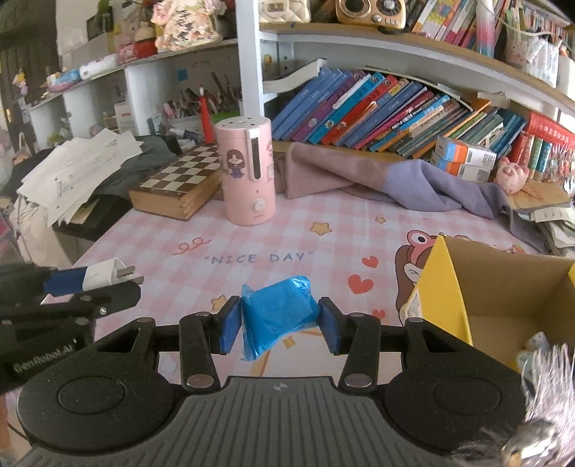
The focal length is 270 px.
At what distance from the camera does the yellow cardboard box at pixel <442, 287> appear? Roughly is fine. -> 8 in
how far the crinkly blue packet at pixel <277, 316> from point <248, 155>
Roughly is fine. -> 11 in
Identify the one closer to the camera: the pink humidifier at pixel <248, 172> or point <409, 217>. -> the pink humidifier at pixel <248, 172>
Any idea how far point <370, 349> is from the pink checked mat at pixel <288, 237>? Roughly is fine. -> 14 in
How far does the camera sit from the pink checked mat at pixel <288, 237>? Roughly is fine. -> 16 in
